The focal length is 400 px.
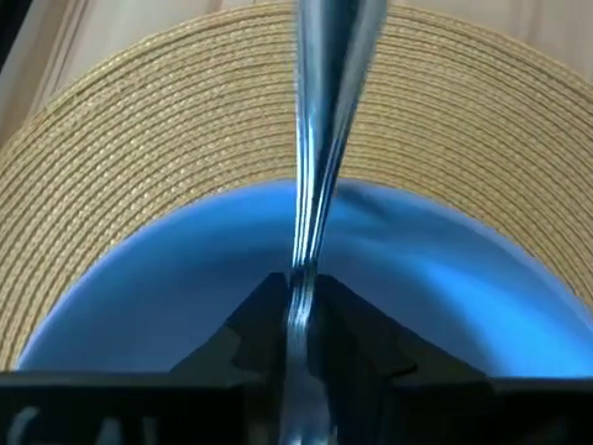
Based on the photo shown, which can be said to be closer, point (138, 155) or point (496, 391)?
point (496, 391)

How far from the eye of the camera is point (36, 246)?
16.7cm

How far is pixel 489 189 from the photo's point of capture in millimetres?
177

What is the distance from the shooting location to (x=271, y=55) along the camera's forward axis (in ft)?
0.623

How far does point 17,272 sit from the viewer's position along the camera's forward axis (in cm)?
16.4

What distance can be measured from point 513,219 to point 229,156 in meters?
0.125

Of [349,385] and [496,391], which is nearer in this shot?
[496,391]

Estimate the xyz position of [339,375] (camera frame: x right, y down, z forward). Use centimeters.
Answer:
(0.9, 3.2, 8.3)

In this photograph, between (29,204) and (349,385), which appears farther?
(29,204)

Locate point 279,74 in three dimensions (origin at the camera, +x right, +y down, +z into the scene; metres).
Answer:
(-0.008, -0.069, 0.188)

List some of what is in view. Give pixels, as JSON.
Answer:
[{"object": "metal spoon", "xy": [324, 130]}]

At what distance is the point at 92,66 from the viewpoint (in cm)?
18.8

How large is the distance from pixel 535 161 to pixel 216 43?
0.154m

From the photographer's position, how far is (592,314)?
16.5 cm

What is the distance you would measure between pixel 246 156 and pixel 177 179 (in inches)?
1.28

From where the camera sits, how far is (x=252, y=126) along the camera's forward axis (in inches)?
7.12

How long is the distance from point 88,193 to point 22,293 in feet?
0.166

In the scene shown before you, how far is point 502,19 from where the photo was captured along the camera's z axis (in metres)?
0.199
